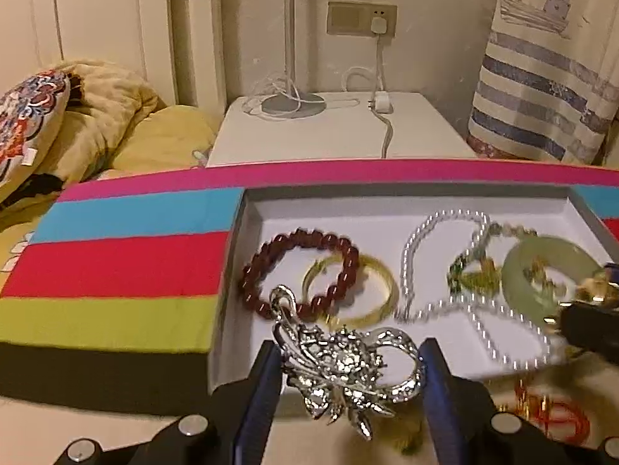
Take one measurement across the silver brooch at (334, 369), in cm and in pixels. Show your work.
Physical size ~ 3.2 cm
Endpoints: (316, 419), (350, 329)
Apparent size = sqrt((350 - 316)**2 + (419 - 329)**2) = 96 px
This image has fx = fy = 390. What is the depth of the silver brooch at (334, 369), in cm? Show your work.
Distance from the camera = focal length * physical size / apparent size = 390 * 3.2 / 96 = 13.0 cm
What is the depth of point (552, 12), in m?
0.579
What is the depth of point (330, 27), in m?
0.860
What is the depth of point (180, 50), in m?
0.810
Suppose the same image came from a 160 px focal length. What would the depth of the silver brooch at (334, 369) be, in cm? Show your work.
Distance from the camera = focal length * physical size / apparent size = 160 * 3.2 / 96 = 5.3 cm
